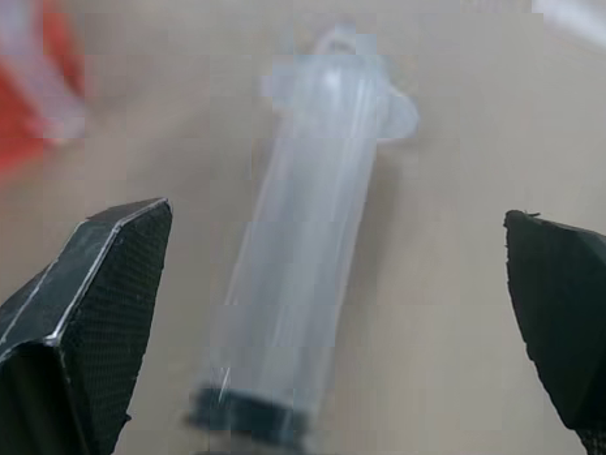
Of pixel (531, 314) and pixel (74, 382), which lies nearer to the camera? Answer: pixel (74, 382)
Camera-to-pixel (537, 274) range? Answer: 3.6 inches
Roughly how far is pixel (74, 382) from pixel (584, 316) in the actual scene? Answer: 2.8 inches
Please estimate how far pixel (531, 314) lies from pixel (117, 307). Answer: 2.7 inches
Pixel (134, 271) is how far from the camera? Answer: 3.2 inches
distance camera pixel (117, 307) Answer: 2.9 inches
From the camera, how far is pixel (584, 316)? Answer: 3.1 inches
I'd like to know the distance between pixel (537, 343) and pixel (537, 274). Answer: 0.5 inches
